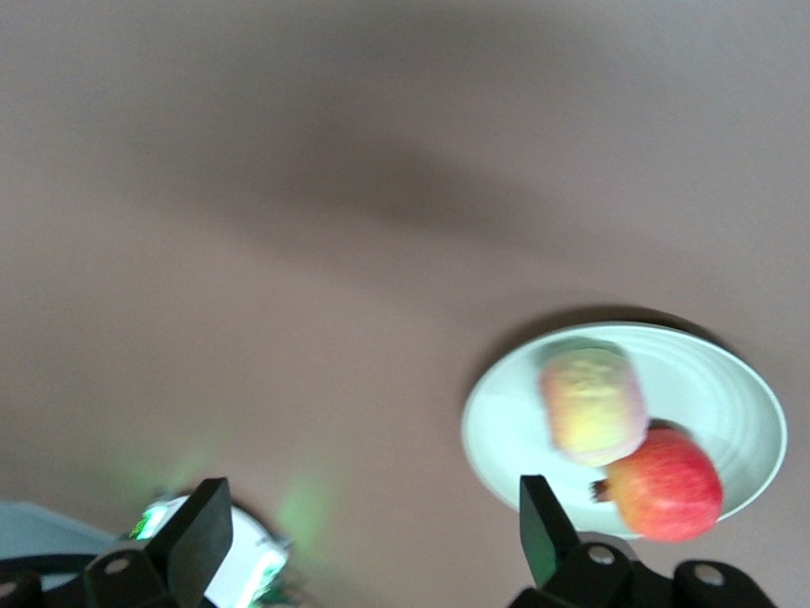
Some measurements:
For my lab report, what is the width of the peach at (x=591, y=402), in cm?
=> about 6.1cm
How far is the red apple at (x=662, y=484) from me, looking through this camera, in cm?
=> about 33.5cm
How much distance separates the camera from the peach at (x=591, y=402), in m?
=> about 0.310m
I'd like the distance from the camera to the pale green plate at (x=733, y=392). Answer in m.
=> about 0.347m
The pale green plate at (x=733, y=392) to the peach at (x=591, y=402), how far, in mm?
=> about 122mm
